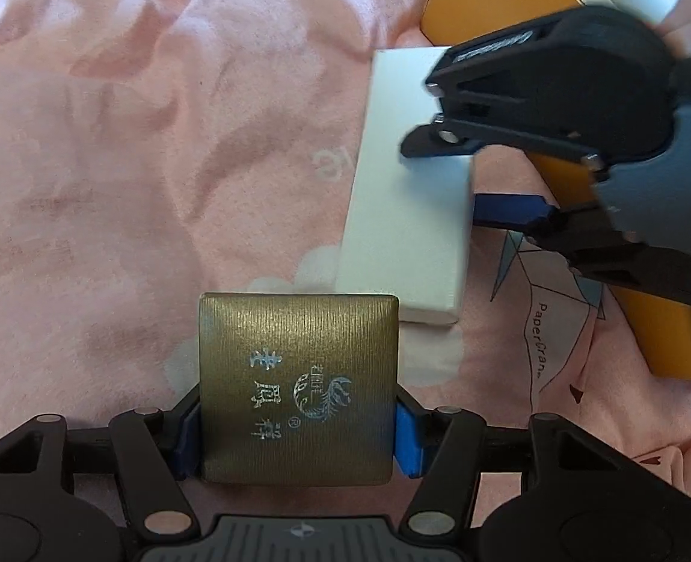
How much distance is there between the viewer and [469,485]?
7.1 centimetres

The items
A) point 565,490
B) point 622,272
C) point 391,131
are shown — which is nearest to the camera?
point 565,490

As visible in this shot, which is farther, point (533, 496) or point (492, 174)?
point (492, 174)

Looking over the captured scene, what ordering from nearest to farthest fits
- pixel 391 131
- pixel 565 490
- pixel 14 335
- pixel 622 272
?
pixel 565 490 → pixel 14 335 → pixel 622 272 → pixel 391 131

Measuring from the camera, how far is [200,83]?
0.614 ft

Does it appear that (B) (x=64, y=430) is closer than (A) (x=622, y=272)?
Yes

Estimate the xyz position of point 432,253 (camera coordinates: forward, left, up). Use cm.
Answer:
(17.1, -3.3, 1.0)

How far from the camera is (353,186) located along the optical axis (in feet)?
0.606

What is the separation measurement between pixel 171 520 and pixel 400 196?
0.148 meters

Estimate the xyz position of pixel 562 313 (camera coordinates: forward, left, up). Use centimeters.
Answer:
(20.3, -10.7, -1.5)

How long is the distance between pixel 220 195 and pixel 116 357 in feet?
0.278

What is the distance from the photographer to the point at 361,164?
7.35 inches

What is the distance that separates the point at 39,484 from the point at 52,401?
0.056 metres

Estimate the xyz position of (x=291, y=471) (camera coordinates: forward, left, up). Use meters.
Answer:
(0.113, 0.014, -0.051)

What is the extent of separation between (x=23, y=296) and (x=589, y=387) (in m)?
0.238

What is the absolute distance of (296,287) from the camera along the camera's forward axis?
17.8cm

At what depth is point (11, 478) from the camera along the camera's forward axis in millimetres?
56

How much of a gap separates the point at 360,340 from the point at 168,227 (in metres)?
0.085

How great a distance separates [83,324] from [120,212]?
0.041 metres

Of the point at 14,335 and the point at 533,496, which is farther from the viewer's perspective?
the point at 14,335

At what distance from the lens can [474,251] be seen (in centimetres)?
20.1

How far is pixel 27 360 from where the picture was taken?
10.0 cm

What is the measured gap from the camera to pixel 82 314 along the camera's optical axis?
0.117m
